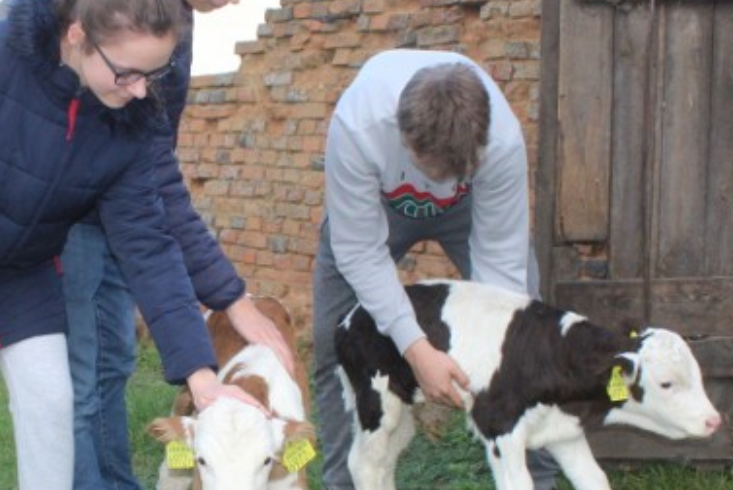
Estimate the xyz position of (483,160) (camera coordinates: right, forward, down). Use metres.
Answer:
(0.37, 4.44, -0.27)

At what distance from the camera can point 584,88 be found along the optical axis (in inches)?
210

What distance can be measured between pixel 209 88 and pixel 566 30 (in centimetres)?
397

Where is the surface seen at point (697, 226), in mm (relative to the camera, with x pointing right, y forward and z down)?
(1272, 5479, -65)

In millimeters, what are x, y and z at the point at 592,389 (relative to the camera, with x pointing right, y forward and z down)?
(720, 4451, 470)

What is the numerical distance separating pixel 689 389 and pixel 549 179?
1253 millimetres

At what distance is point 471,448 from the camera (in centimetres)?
620

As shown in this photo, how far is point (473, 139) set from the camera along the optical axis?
425cm

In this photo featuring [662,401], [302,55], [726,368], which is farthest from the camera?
[302,55]

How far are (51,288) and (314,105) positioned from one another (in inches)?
175

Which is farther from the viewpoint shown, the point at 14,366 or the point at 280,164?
the point at 280,164

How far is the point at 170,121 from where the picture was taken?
4364 millimetres

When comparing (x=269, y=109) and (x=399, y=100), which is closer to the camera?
(x=399, y=100)

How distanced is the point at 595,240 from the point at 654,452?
0.88 meters

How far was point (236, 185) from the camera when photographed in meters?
8.72

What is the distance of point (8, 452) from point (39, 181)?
3.14 m

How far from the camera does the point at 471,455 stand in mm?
6055

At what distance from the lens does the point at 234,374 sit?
14.2ft

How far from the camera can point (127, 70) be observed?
3326mm

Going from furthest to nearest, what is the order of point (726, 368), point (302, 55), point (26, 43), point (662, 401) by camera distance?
point (302, 55) > point (726, 368) > point (662, 401) > point (26, 43)

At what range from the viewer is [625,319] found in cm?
541

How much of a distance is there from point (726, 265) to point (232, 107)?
4.05 metres
